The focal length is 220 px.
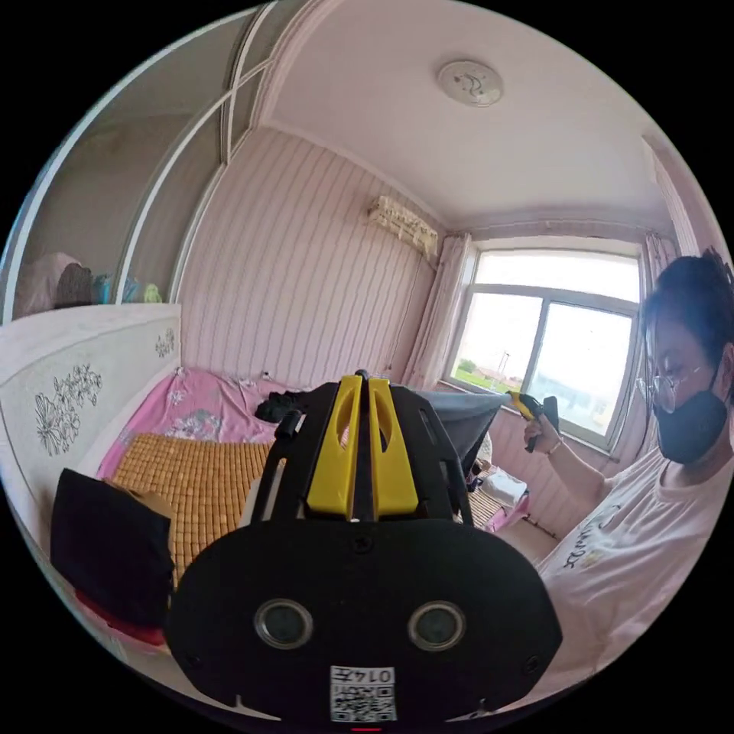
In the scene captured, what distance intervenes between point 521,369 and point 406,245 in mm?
2048

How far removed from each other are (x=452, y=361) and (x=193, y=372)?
9.969 ft

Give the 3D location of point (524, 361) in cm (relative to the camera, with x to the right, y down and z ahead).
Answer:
(186.8, -16.2, 219.6)

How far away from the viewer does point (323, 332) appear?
2169mm

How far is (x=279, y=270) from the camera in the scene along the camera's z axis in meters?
1.729

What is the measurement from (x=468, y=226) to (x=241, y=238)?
9.418ft

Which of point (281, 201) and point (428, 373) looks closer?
point (281, 201)

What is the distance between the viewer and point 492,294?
2.531 meters

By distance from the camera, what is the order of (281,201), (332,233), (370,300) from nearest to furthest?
(281,201) < (332,233) < (370,300)

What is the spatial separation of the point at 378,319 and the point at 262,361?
1.354 m

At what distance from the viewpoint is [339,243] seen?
1.920 metres

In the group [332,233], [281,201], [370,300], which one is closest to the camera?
[281,201]

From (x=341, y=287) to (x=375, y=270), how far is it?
18.32 inches

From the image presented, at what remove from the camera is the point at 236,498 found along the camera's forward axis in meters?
0.631

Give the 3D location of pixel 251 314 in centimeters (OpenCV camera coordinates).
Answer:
(-106.5, -54.4, 173.6)

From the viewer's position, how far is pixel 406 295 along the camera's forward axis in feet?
8.375

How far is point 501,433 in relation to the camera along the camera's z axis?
2141mm

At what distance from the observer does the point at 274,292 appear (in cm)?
178.0

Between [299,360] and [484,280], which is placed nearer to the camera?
[299,360]

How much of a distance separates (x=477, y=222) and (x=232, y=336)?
3.293 meters

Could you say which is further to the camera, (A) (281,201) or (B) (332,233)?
(B) (332,233)

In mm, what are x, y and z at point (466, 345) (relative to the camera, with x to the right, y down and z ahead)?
(1368, -417, 2845)

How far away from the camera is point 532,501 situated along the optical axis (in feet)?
5.480
